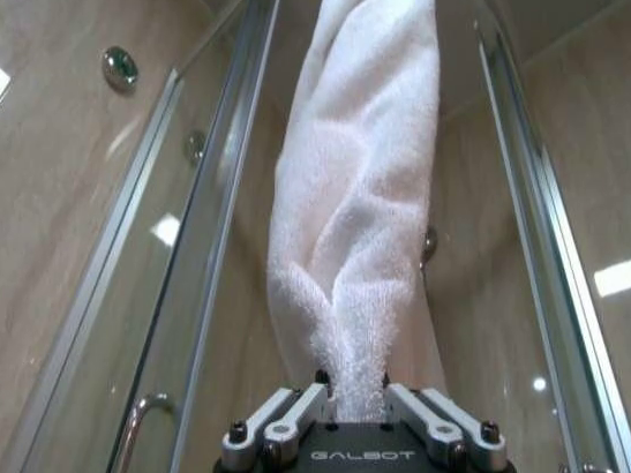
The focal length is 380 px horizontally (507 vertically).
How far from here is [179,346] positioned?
51.1 centimetres

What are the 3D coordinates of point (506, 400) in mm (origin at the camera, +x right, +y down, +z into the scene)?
(501, 322, 953)

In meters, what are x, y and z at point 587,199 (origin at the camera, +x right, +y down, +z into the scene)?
(0.803, -0.083, 1.079)

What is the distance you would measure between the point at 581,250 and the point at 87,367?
1.249m

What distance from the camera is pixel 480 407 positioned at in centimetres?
98.5

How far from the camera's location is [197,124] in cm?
122.4

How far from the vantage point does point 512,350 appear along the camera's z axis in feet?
3.274

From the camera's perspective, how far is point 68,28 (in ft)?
3.309

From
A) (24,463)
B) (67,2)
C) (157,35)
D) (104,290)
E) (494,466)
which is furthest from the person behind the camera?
(157,35)

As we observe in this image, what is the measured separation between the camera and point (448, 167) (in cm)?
146.6

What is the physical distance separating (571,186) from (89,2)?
4.772 ft

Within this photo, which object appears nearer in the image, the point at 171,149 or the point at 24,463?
the point at 24,463

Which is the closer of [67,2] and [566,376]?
[566,376]

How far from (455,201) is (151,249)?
3.345ft

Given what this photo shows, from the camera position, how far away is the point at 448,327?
3.806 feet

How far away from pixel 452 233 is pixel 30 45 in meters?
1.258

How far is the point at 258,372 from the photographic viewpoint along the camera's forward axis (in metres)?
1.180
